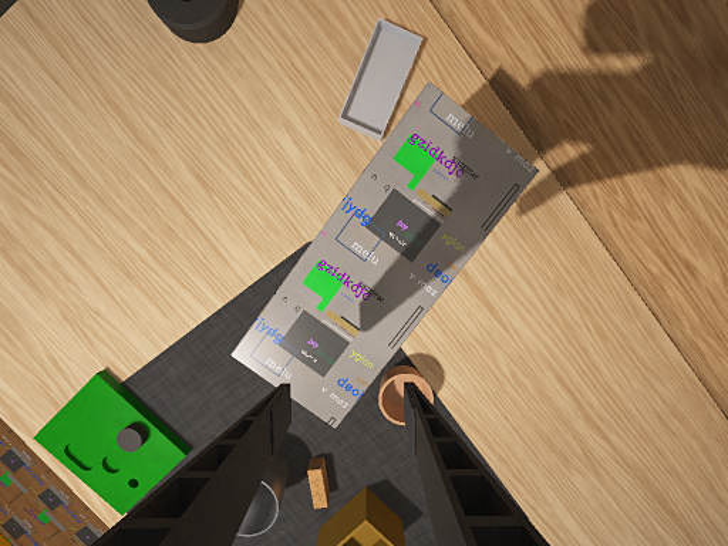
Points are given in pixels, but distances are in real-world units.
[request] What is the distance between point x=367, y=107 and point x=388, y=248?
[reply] 216 mm
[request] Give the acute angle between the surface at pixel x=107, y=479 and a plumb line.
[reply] 89°
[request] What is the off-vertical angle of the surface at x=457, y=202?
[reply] 90°
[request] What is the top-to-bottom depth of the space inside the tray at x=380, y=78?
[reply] 11 mm
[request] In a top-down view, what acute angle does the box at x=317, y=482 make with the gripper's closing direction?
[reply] 83°
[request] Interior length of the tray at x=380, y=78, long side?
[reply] 106 mm
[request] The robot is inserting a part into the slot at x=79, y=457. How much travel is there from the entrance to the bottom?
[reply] 4 mm
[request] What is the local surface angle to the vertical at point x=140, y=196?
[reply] 90°
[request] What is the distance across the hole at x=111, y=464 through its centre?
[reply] 25 mm
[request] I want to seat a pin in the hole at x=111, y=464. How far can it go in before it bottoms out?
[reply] 5 mm
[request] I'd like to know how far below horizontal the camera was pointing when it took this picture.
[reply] 84°
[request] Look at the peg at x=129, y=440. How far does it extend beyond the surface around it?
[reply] 9 mm
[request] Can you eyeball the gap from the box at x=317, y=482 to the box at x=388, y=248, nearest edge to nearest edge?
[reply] 155 mm
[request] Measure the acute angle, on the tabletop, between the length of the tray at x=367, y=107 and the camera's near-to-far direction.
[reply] 19°
